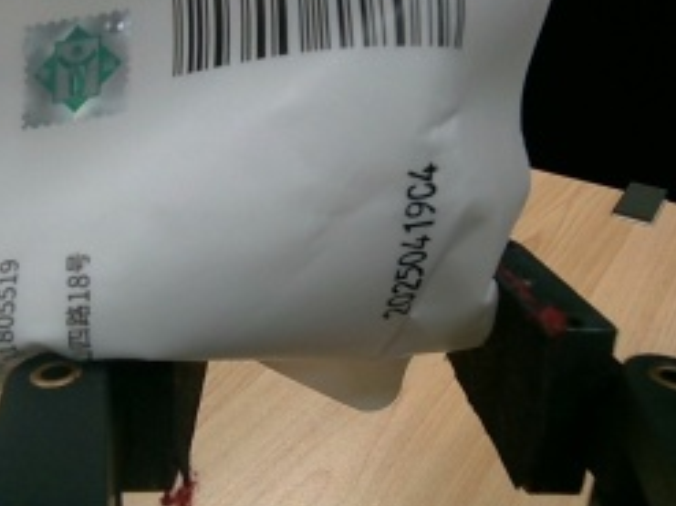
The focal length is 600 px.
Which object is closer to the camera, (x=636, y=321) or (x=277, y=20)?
(x=277, y=20)

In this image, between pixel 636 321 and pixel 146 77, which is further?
pixel 636 321

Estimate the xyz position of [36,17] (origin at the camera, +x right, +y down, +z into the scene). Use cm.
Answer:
(-3.4, -2.7, 6.3)

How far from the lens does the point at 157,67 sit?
0.211 ft

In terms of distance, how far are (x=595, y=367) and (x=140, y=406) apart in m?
0.054

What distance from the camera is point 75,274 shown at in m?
0.064

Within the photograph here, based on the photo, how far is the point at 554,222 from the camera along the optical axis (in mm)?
346

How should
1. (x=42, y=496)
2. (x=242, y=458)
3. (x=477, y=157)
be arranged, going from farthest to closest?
(x=242, y=458) → (x=477, y=157) → (x=42, y=496)

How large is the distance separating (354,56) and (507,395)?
0.049 meters

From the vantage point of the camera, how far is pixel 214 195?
63 millimetres

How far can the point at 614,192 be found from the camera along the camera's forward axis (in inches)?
14.89

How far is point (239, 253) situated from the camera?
64 mm

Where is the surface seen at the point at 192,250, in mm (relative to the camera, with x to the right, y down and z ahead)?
(-16, 0, 64)

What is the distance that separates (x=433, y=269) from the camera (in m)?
0.071

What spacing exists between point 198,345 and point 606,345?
48 mm

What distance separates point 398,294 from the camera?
0.230 ft

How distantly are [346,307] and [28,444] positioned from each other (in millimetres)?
36

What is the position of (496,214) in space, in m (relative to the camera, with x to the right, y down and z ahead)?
(0.019, -0.005, 0.073)

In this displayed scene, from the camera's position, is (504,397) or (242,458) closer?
(504,397)

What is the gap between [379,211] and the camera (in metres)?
0.066

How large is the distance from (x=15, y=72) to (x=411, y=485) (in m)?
0.177

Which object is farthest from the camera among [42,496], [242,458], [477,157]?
[242,458]
